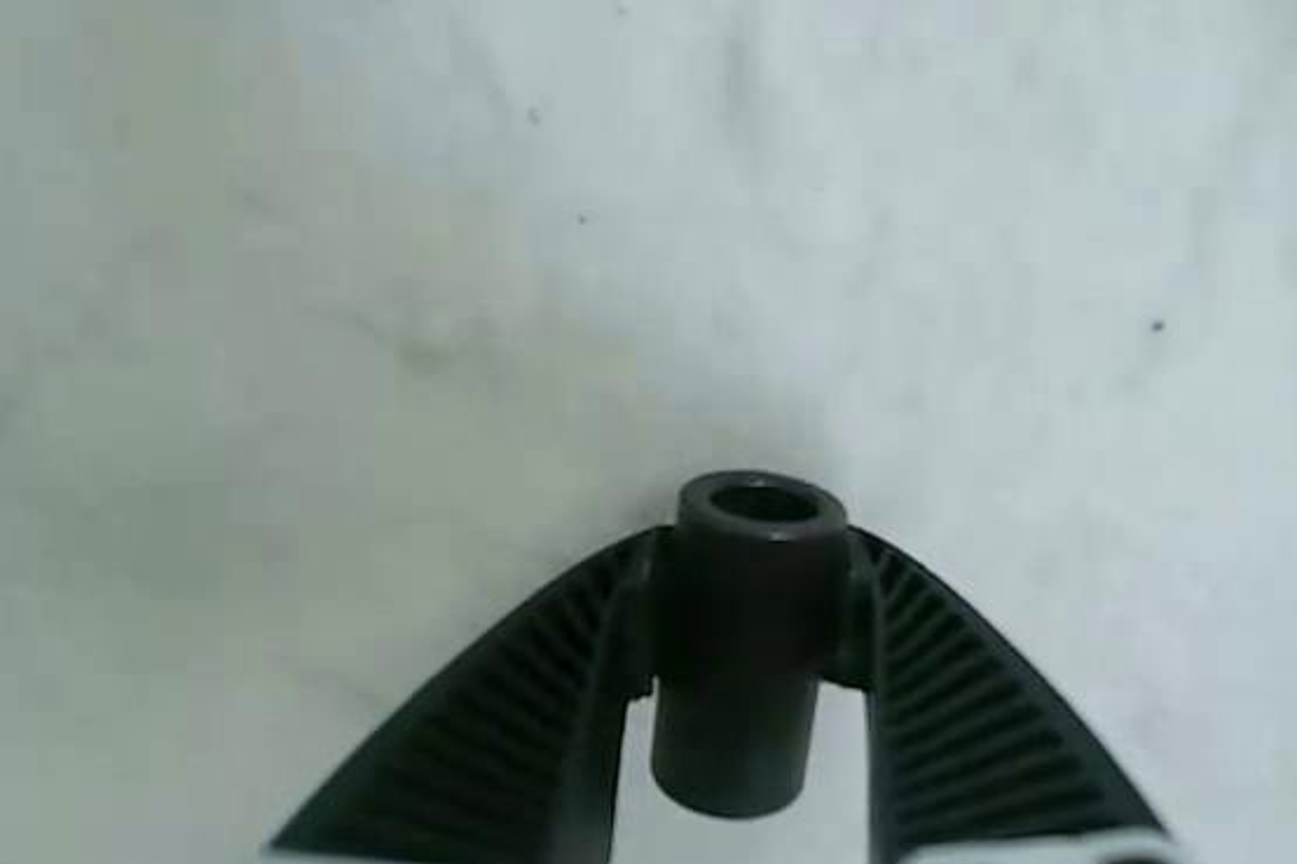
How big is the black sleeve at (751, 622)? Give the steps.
Actual size ≈ 3.8 cm
Edges: (714, 816), (780, 476)
Apparent size = sqrt((780 - 714)^2 + (816 - 476)^2) = 346 px
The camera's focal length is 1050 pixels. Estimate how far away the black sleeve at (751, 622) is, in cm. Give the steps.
Distance = focal length * actual size / apparent size = 1050 * 3.8 / 346 = 11.5 cm
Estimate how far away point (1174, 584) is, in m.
0.131
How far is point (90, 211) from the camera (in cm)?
11.4
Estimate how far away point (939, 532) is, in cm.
12.7
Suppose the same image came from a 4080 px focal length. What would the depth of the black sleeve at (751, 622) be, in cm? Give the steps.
Distance = focal length * actual size / apparent size = 4080 * 3.8 / 346 = 44.8 cm
